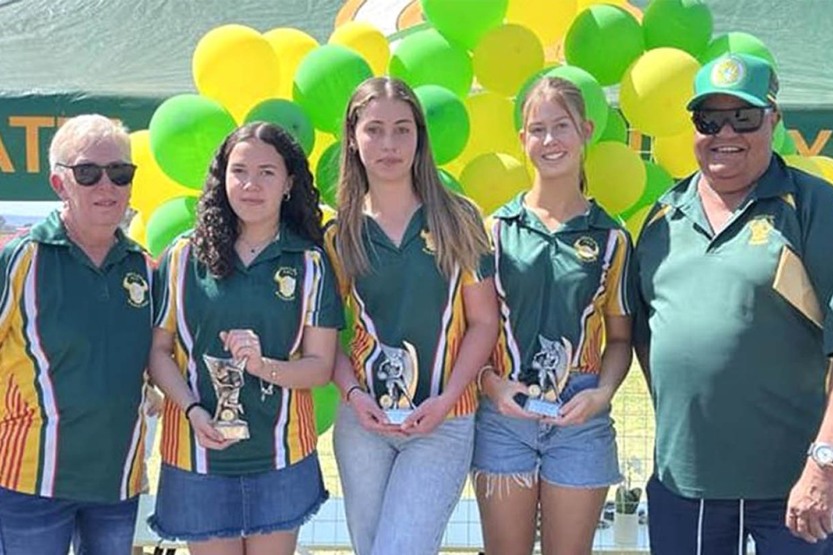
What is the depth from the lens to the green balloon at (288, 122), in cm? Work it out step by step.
Edge pixels: (249, 111), (314, 146)
Actual size across the view ≈ 23.3 cm
Size in pixels = sqrt((314 - 249)^2 + (146 - 111)^2) = 74 px
Focal length ≈ 990 px
Depth = focal length * actual size / size in pixels = 990 * 23.3 / 74 = 311.7 cm
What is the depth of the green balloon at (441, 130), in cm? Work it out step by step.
Edge pixels: (424, 85), (447, 164)
Actual size across the view ≈ 26.1 cm
Size in pixels = sqrt((447 - 424)^2 + (164 - 85)^2) = 82 px
Depth = focal length * actual size / size in pixels = 990 * 26.1 / 82 = 315.1 cm
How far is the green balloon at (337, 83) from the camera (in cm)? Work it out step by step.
Edge pixels: (356, 52), (313, 127)
Actual size across the view ≈ 27.8 cm
Size in pixels = sqrt((356 - 313)^2 + (127 - 52)^2) = 86 px
Depth = focal length * actual size / size in pixels = 990 * 27.8 / 86 = 320.0 cm
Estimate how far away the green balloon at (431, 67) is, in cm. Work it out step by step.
Edge pixels: (391, 56), (473, 74)
Actual size across the view ≈ 29.0 cm
Size in pixels = sqrt((473 - 391)^2 + (74 - 56)^2) = 84 px
Depth = focal length * actual size / size in pixels = 990 * 29.0 / 84 = 341.8 cm
